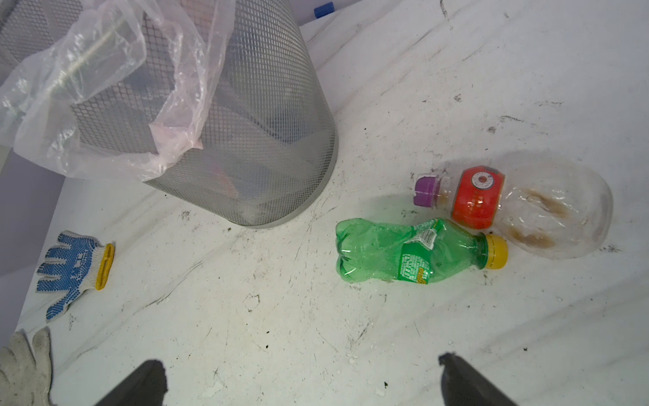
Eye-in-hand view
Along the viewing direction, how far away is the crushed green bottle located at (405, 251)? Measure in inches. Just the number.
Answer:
11.1
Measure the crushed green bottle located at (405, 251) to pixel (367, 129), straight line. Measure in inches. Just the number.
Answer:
7.1
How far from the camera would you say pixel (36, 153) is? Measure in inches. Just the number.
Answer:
6.0
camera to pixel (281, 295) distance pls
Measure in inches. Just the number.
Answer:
14.1
